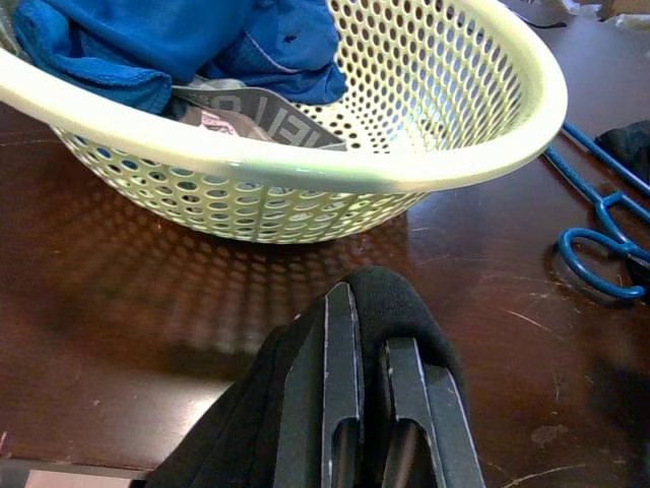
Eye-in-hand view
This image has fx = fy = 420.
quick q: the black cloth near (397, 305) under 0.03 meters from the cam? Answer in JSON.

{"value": false}

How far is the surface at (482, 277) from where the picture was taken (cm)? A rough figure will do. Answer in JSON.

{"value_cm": 24}

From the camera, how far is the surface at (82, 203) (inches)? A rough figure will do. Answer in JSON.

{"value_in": 8}

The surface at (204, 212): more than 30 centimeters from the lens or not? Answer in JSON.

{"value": false}

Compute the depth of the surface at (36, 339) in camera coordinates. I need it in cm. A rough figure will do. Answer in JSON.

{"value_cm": 16}

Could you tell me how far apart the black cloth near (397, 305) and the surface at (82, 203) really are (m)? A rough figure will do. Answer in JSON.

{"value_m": 0.19}

